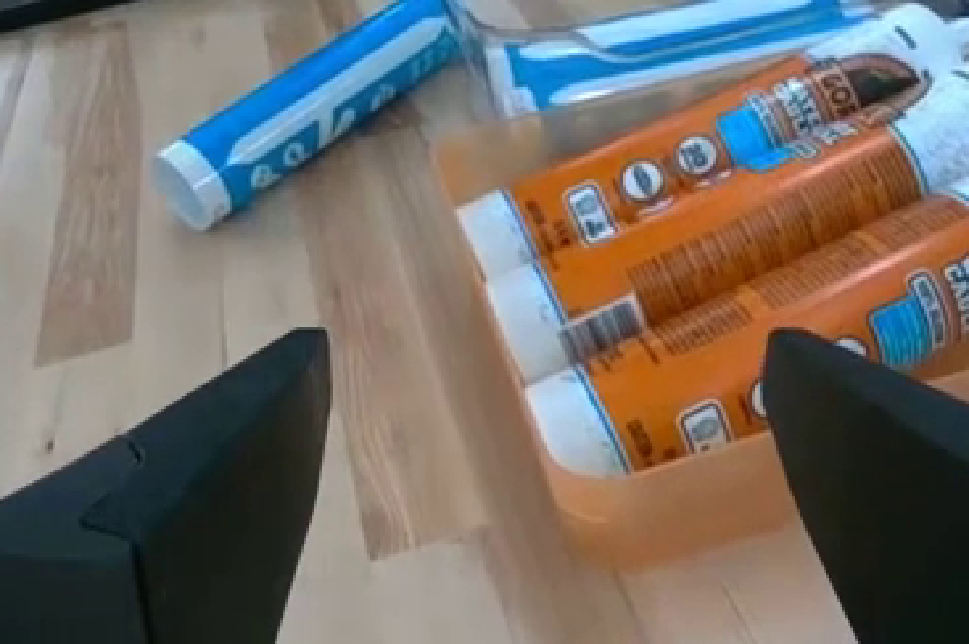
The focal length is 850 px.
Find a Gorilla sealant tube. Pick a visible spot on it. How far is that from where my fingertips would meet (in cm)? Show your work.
Where the fingertips would meet: at (545, 344), depth ≈ 10.9 cm
Gorilla sealant tube: at (965, 259), depth ≈ 27.0 cm
Forward = object depth - fingertip depth = 27.0 - 10.9 = 16.1 cm
Right of the fingertips ≈ 15.0 cm
Down from the fingertips ≈ 0.1 cm
Total distance = √(forward² + right² + down²) = √(16.1² + 15.0² + 0.1²) = 22.0 cm
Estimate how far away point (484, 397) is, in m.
0.35
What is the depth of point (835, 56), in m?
0.35
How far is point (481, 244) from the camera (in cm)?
33.8
